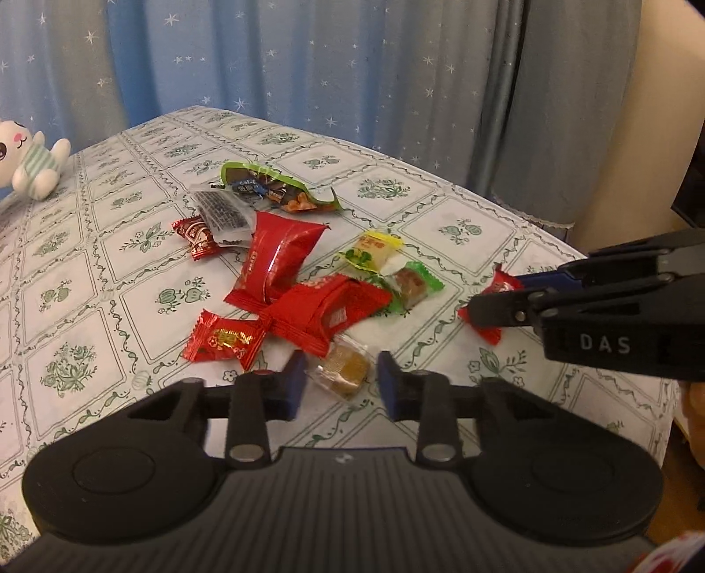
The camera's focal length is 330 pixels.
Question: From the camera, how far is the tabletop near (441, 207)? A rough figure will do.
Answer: 287 millimeters

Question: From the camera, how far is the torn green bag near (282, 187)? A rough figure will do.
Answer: 263 millimeters

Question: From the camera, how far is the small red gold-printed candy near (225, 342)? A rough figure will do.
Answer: 162 millimeters

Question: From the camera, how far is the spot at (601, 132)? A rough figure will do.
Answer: 742 millimeters

